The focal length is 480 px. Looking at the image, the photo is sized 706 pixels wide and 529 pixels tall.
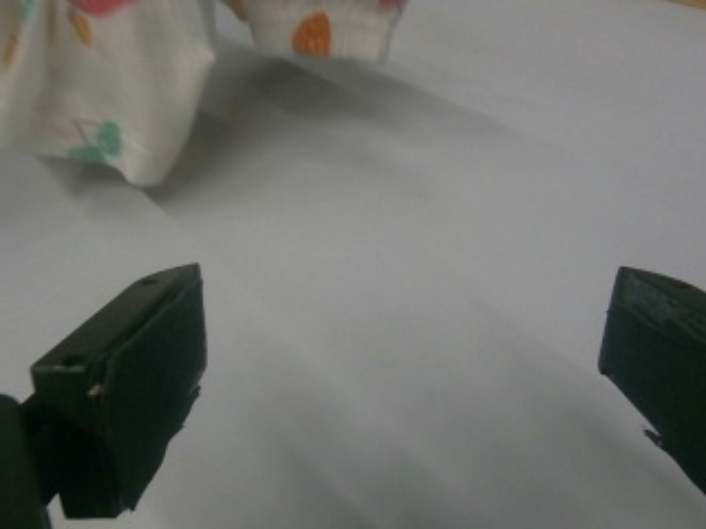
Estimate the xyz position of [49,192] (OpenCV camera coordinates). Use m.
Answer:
(-0.147, -0.035, 0.231)

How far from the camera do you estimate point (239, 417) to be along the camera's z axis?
155mm

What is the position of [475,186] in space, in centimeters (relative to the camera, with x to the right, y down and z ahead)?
(5.6, -3.6, 22.1)

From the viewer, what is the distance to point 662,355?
0.252 feet

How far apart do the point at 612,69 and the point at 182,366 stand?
301mm

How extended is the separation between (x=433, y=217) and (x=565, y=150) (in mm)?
82

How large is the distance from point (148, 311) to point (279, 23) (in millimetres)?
186

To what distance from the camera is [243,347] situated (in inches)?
6.77

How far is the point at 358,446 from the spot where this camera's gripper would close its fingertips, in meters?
0.061

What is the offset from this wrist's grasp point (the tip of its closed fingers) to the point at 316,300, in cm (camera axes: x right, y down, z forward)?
(-2.3, 0.7, 7.1)

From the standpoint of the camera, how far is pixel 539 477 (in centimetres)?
13.9

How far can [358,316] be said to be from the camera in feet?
0.584

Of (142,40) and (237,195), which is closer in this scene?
(142,40)

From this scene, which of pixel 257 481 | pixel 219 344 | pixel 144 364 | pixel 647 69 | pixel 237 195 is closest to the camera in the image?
pixel 144 364

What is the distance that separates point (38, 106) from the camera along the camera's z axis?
0.207 metres

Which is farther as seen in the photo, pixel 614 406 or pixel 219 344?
pixel 219 344

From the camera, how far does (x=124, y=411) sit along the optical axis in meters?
0.066

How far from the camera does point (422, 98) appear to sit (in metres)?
0.269

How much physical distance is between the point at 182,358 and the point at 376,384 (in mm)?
89

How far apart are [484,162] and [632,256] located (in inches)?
3.08

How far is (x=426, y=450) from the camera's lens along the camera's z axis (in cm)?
14.6

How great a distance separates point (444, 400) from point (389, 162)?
0.404ft

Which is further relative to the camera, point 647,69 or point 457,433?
point 647,69

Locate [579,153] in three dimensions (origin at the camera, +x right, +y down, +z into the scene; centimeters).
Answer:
(11.0, -5.4, 23.3)

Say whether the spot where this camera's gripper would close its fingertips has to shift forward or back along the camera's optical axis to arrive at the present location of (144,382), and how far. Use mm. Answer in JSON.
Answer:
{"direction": "back", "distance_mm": 42}

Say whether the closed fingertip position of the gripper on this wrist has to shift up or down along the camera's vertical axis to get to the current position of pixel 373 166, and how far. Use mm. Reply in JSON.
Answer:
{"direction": "up", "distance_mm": 54}

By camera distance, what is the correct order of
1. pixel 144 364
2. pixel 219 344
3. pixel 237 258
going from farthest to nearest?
pixel 237 258 → pixel 219 344 → pixel 144 364
